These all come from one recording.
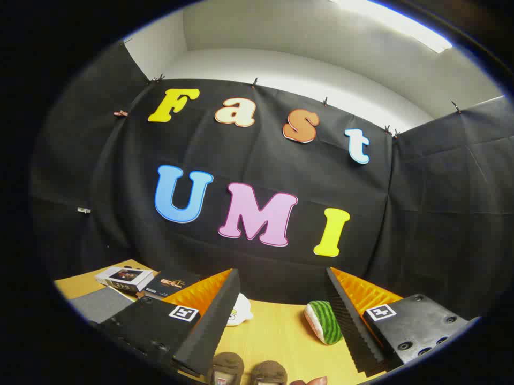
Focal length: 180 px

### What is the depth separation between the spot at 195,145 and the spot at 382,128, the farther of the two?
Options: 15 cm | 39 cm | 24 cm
15 cm

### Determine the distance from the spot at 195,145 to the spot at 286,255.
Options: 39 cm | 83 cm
83 cm

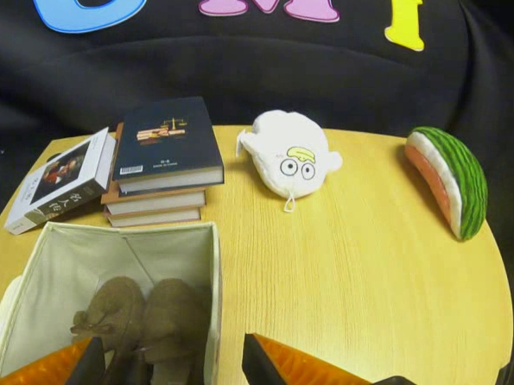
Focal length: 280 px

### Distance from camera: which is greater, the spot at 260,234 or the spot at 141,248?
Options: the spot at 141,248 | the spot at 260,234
the spot at 260,234

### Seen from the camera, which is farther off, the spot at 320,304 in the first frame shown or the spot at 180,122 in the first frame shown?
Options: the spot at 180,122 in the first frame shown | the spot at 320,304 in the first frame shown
the spot at 180,122 in the first frame shown

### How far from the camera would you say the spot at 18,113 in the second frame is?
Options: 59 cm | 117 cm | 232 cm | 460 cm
59 cm

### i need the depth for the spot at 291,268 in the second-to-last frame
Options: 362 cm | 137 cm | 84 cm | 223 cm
84 cm

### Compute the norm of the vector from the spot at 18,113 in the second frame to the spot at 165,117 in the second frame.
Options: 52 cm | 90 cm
52 cm

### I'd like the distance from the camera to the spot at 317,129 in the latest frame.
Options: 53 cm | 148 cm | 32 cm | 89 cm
53 cm

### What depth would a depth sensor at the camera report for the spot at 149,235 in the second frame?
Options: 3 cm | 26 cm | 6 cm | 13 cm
26 cm

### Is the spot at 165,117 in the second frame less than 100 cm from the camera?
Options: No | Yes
Yes

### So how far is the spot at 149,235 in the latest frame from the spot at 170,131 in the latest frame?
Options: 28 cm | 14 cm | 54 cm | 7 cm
28 cm

